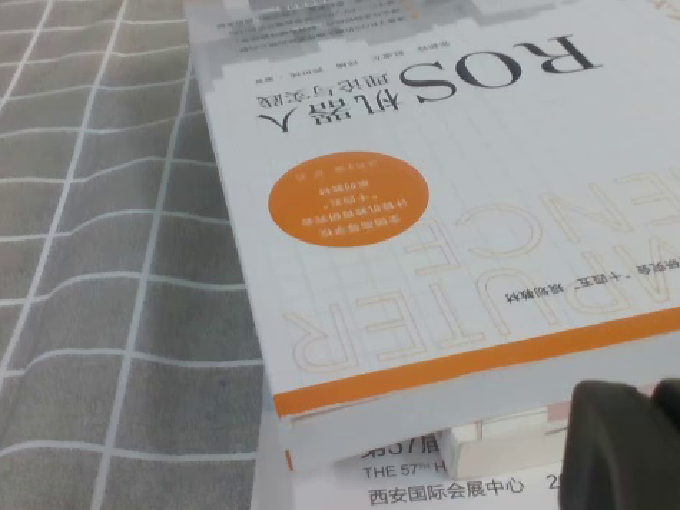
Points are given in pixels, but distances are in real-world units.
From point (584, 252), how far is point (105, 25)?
364 millimetres

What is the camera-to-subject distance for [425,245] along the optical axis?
259 millimetres

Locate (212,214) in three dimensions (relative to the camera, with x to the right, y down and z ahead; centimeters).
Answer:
(-5.3, -1.7, 35.9)

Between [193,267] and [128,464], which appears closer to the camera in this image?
[128,464]

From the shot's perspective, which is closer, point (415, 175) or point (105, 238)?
point (415, 175)

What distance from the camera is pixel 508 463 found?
24.0 centimetres

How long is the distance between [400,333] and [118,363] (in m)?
0.11

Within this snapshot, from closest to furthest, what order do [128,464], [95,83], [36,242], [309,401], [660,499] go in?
[660,499]
[309,401]
[128,464]
[36,242]
[95,83]

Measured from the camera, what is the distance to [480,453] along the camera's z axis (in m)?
0.23

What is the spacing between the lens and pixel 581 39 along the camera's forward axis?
1.135 feet

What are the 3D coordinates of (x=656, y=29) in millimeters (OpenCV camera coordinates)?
(123, -88, 349)

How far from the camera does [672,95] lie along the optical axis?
31.1cm

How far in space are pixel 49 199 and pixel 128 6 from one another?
198 millimetres

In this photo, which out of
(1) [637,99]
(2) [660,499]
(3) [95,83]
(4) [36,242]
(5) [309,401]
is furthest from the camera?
(3) [95,83]

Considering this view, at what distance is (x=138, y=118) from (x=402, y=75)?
0.507 ft

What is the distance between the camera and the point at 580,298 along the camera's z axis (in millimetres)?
240

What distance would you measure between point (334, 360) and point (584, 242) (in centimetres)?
8.3

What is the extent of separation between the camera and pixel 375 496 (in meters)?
0.24

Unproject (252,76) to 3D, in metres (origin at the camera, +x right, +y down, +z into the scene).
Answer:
(-0.035, -0.071, 0.345)

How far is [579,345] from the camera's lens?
22.9 centimetres

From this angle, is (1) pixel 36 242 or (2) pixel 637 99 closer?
(2) pixel 637 99

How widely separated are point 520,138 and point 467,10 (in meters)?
0.10

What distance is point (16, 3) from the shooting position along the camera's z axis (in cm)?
55.0
